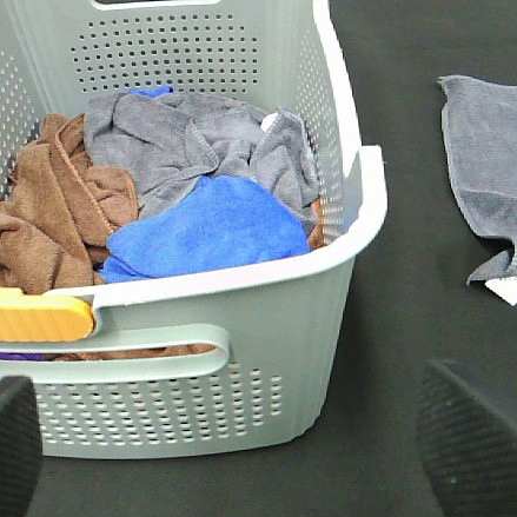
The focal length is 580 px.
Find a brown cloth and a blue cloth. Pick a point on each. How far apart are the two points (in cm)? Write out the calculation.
Brown cloth: at (50, 217), depth ≈ 42.3 cm
Blue cloth: at (207, 225), depth ≈ 41.3 cm
Gap across the image ≈ 11.5 cm
Depth gap = 42.3 − 41.3 = 1.0 cm
Distance = √(gap across the image² + depth gap²) = √(11.5² + 1.0²) = 11.5 cm
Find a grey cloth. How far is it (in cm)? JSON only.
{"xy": [191, 141], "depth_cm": 48.2}
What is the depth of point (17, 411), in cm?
10.8
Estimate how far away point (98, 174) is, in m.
0.46
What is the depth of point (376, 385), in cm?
39.1
